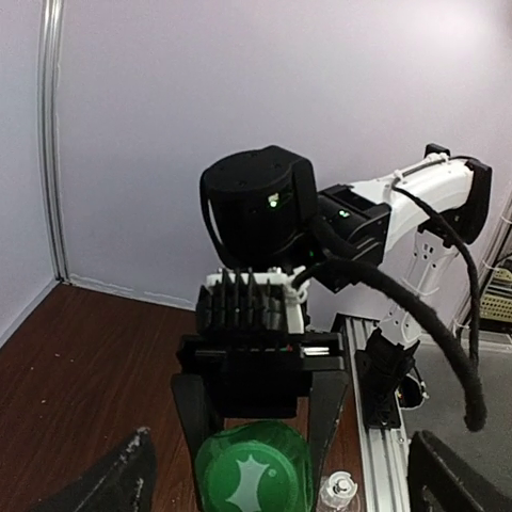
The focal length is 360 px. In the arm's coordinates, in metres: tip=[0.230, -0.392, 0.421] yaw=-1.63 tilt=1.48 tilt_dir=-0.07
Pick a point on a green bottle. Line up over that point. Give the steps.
Green bottle: pixel (253, 466)
Going straight down, the gripper lands at: (271, 489)
Error right in the image ≈ -0.006 m
Error up in the image ≈ 0.007 m
Image right, in the arm's axes = (cos(yaw), sin(yaw)) = (cos(-1.63), sin(-1.63)) = (-0.059, -0.998)
Image up, in the arm's axes = (-sin(yaw), cos(yaw)) = (0.998, -0.059)
Move = error right * image right + error up * image up = -0.006 * (-0.059, -0.998) + 0.007 * (0.998, -0.059) = (0.007, 0.006) m
Goal = tip + move = (0.230, -0.392) + (0.007, 0.006) = (0.237, -0.386) m
Length of the move = sqrt(0.007^2 + 0.006^2) = 0.009 m
Lined up before the move (within 0.02 m)? 0.009 < 0.02, so yes
